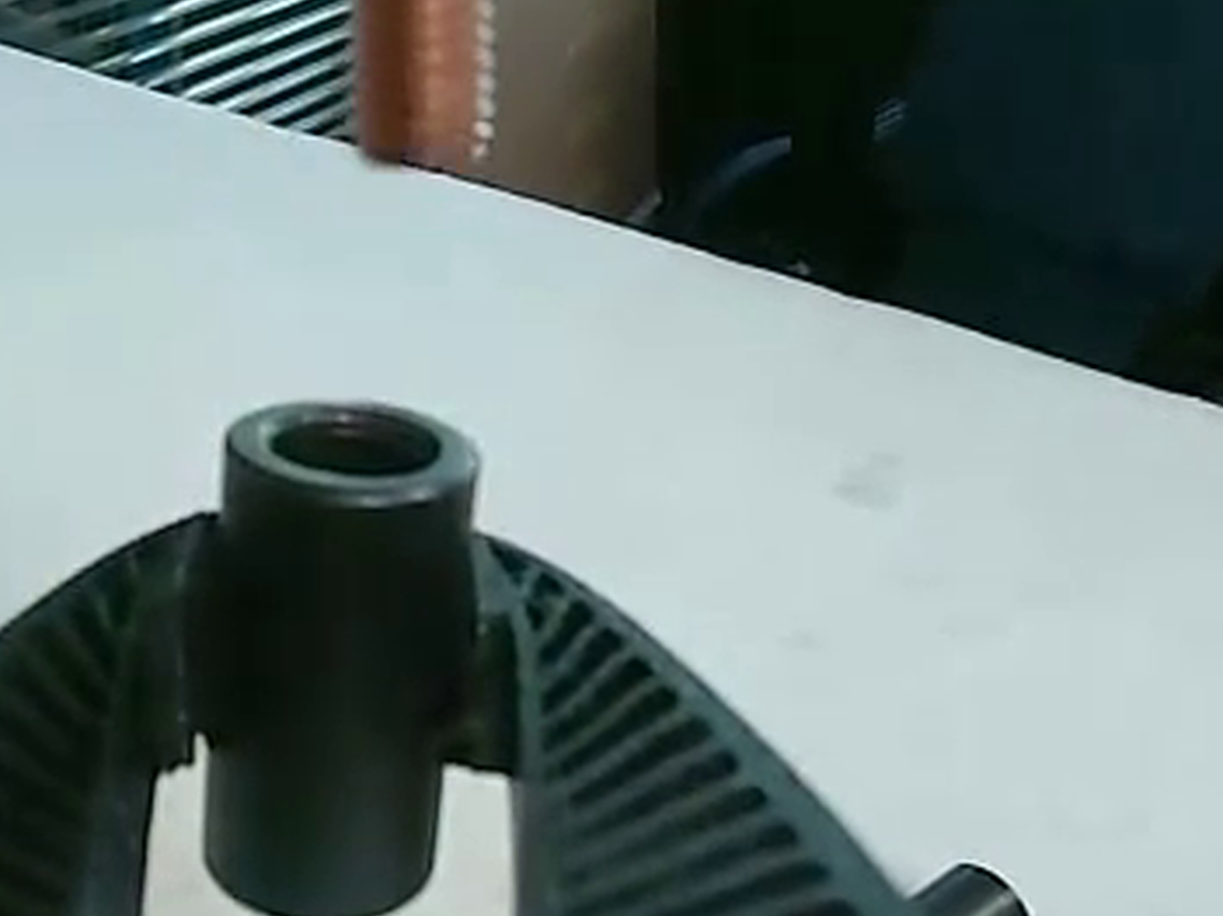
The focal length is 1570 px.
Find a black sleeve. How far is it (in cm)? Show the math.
Position in the image: (336, 639)
Endpoints: (185, 658), (477, 668)
Apparent size = √((477 - 185)² + (668 - 658)²) = 292 px
Physical size ≈ 2.5 cm
Distance = focal length × physical size / apparent size = 1570 × 2.5 / 292 = 13.4 cm
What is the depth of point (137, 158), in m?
0.611
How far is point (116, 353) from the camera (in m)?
0.476
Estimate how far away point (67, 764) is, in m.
0.105
